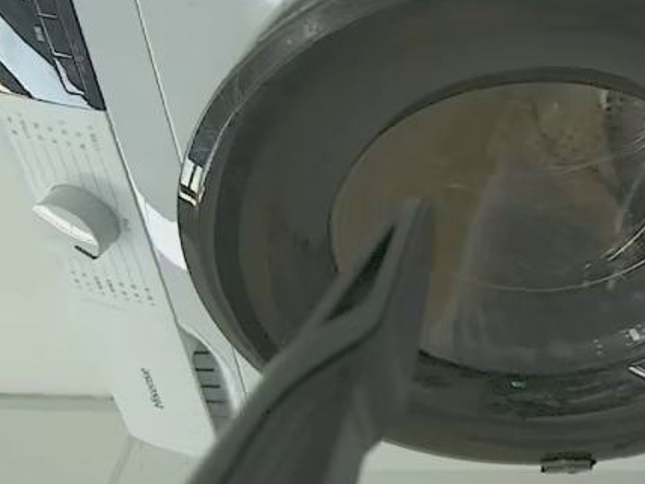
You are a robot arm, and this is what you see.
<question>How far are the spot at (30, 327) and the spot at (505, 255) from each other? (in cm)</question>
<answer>roughly 106.9 cm</answer>
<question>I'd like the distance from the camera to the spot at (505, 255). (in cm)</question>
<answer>roughly 58.8 cm</answer>
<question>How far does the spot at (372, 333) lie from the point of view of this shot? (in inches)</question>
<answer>roughly 3.6 in</answer>
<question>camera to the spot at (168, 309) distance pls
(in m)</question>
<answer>roughly 0.649 m</answer>
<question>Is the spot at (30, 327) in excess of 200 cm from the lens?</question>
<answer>no</answer>
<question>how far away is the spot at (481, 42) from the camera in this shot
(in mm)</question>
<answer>roughly 383 mm</answer>
